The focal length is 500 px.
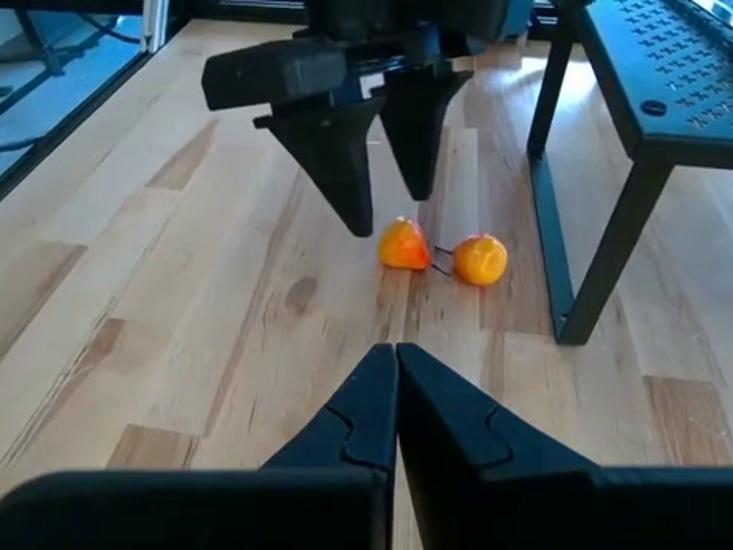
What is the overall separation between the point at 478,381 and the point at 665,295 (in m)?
0.142

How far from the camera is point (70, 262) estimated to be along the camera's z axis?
32.7 centimetres

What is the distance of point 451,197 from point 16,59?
9.757 ft

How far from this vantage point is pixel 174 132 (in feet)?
1.456

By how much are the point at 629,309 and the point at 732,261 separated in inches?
3.74

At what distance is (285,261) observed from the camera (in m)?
0.333

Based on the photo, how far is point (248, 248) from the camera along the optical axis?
0.340 metres

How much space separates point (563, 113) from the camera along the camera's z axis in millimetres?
478

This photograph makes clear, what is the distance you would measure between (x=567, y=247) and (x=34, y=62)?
2.959 meters

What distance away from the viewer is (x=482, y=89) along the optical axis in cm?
51.0

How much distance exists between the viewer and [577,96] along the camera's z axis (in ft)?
1.644

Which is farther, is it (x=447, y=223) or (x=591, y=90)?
(x=591, y=90)

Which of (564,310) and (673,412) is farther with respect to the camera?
(564,310)

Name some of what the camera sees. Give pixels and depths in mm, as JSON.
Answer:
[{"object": "black rack", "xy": [654, 166], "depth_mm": 201}]

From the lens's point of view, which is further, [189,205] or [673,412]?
[189,205]

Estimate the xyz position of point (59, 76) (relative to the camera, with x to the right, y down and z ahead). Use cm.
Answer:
(-146.4, -94.7, 234.9)

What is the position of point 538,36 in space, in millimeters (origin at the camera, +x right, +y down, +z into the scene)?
(203, -282, 598)

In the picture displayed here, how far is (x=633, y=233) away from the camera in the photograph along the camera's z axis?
225mm
